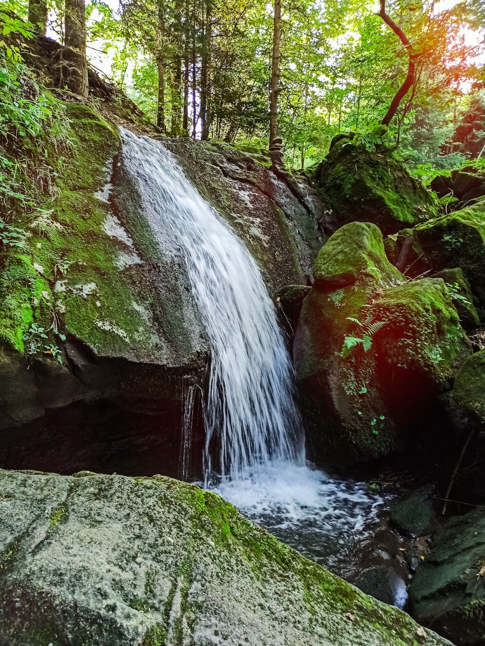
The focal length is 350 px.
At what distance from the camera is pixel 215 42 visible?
34.2ft

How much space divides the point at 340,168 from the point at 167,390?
7.98m

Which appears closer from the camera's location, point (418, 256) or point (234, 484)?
point (234, 484)

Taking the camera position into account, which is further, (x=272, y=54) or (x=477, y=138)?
(x=477, y=138)

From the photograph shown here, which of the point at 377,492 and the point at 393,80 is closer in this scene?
the point at 377,492

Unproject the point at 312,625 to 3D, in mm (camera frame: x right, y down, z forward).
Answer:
(289, 1256, 1447)

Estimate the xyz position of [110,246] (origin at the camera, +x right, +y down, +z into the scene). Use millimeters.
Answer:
(-1636, -944, 4305)

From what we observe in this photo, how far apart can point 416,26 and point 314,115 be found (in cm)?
427

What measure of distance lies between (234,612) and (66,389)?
102 inches

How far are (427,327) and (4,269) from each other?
4869 mm

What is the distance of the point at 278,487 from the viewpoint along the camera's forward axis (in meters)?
4.41

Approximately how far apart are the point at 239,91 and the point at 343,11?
3.69 metres

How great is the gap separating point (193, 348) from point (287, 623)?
119 inches

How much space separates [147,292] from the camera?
427 cm

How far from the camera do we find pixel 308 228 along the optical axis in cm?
851

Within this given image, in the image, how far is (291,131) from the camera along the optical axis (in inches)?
436

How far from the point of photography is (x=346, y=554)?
11.0ft

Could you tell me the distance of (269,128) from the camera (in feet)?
33.2

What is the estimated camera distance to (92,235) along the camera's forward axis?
4.22 metres

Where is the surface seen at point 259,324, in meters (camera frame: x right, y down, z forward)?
(0.27, 0.02, 5.55)

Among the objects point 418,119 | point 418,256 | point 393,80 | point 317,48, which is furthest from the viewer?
point 418,119

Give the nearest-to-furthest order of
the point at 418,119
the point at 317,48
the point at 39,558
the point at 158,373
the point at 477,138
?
the point at 39,558 → the point at 158,373 → the point at 317,48 → the point at 418,119 → the point at 477,138

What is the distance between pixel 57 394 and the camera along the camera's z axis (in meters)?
3.28
